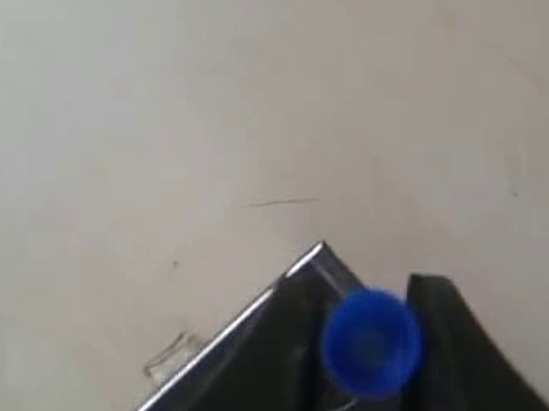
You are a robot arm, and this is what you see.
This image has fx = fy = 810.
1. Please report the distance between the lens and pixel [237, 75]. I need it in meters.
~0.274 meters.
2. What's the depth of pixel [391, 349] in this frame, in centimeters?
~10.2 centimeters.
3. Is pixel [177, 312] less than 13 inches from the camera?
Yes.
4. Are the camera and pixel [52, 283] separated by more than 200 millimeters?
Yes.
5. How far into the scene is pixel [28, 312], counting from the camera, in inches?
~10.4 inches.
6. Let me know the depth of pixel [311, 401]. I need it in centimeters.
~9.6 centimeters.
